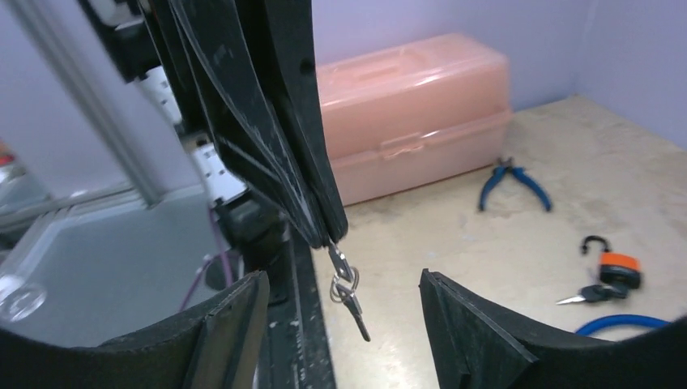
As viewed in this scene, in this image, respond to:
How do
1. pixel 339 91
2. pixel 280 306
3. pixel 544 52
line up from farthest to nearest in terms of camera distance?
1. pixel 544 52
2. pixel 339 91
3. pixel 280 306

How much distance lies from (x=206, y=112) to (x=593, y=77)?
92.7 centimetres

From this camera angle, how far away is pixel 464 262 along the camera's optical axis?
529mm

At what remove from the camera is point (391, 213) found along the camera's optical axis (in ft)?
2.099

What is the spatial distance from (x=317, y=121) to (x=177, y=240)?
0.623 meters

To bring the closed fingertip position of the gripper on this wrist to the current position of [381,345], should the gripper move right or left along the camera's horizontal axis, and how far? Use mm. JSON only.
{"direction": "right", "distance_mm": 43}

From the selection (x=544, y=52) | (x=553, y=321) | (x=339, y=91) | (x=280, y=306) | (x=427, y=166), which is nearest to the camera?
(x=553, y=321)

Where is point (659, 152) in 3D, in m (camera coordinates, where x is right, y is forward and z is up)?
(0.567, 0.634, 0.083)

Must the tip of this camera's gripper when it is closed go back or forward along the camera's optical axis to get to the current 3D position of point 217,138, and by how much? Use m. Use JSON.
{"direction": "forward", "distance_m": 0.037}

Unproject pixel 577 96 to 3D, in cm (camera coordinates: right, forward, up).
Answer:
(54.6, 83.4, 24.5)

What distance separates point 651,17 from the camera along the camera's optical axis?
0.640 meters

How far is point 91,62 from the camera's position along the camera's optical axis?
613mm

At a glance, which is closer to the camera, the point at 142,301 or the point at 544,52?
the point at 142,301

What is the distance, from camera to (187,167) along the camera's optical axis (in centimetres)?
77.9

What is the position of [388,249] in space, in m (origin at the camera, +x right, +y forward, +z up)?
(0.064, 0.578, -0.083)

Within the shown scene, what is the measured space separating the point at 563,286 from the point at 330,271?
0.332 metres

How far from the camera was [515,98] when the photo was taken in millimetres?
850

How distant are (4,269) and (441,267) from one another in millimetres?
860

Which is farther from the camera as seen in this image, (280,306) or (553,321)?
(280,306)

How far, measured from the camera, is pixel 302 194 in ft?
0.522

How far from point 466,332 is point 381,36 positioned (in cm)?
70.2

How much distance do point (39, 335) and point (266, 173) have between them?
2.133 ft

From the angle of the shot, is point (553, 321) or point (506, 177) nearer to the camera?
point (553, 321)

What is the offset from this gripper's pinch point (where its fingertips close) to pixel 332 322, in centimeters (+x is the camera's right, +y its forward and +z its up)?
(-2.2, 34.8, -13.9)

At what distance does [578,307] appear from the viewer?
445 millimetres

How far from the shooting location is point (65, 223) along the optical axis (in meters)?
0.804

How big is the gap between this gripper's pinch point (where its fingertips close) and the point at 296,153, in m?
0.063
